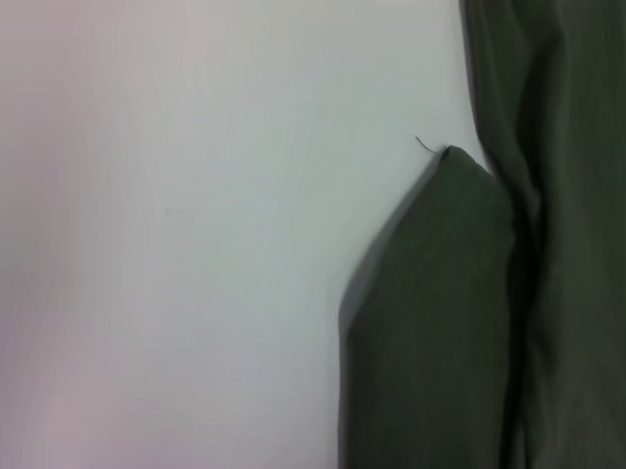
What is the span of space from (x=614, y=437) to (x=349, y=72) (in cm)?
18.6

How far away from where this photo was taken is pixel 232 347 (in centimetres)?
18.3

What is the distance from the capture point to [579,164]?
277 millimetres

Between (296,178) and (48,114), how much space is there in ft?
0.261

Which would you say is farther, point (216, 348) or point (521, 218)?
point (521, 218)

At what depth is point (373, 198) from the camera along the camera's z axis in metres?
0.221

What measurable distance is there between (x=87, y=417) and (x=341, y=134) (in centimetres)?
12.7

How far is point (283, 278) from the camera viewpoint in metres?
0.196

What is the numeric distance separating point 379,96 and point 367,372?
0.106m

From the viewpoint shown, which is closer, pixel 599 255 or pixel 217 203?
pixel 217 203

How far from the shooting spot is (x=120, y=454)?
0.162m

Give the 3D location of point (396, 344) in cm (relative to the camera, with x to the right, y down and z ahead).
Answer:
(3.2, 3.8, 21.4)

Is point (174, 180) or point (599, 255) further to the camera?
point (599, 255)

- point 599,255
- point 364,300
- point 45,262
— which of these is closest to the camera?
point 45,262

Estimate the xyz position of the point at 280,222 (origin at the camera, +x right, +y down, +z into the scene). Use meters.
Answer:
(-0.009, -0.005, 0.200)

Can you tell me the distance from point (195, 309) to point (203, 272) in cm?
1.2

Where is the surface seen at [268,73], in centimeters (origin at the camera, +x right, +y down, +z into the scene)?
(-1.3, -5.8, 21.0)

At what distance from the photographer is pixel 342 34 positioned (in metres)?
0.231

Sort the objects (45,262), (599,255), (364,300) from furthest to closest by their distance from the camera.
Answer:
1. (599,255)
2. (364,300)
3. (45,262)

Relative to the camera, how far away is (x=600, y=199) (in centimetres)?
28.2

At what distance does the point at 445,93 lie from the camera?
0.832ft

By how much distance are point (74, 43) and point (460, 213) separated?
0.155m

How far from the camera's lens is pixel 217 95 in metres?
0.199
